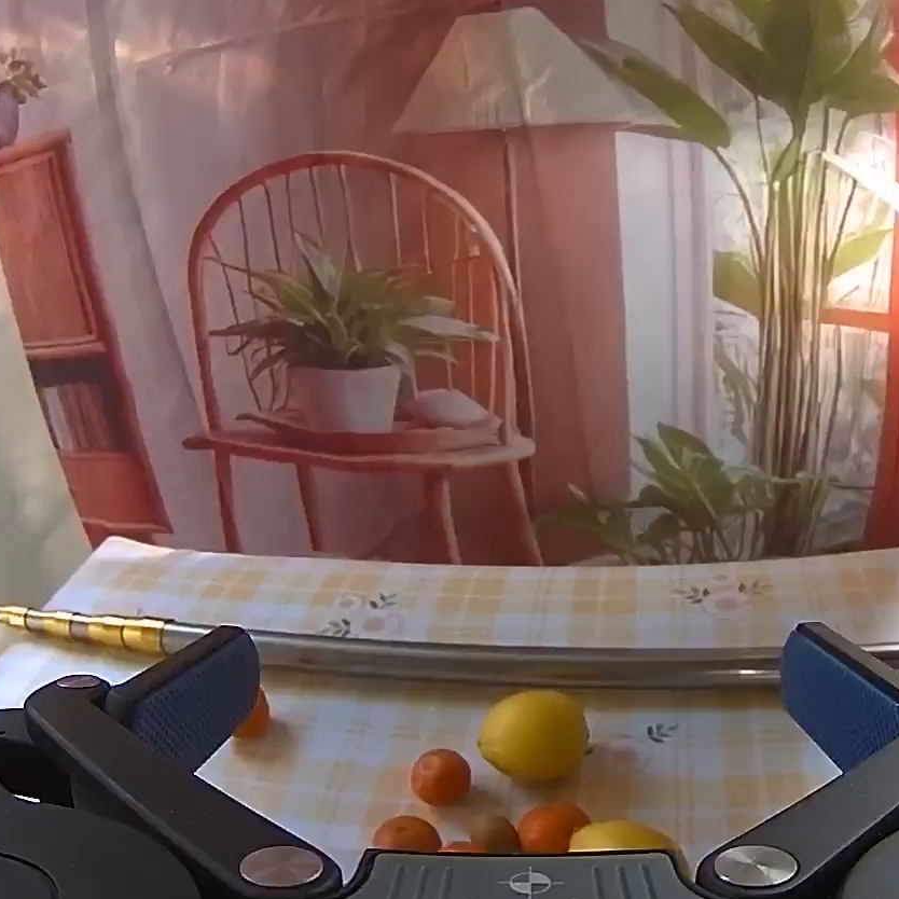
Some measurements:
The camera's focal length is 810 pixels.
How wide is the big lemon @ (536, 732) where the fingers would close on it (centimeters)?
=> approx. 6.3 cm
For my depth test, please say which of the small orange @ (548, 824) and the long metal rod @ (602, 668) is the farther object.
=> the long metal rod
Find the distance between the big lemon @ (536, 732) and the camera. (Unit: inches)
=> approx. 17.0 in
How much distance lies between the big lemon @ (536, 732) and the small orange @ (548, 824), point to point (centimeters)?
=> approx. 5.8 cm
